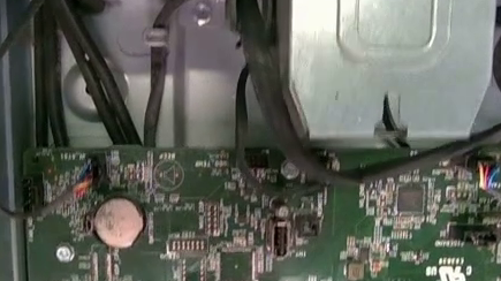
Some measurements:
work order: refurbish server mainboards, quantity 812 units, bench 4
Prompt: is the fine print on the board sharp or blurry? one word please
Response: blurry

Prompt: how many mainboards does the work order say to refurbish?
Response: 812 units

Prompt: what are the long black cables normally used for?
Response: carrying power or signals

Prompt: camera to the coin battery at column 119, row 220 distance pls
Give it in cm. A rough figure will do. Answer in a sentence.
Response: Seen from the camera, the coin battery at column 119, row 220 lies at a depth of 19 centimetres.

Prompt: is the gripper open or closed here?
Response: you can't tell, since no gripper is visible in the photo.

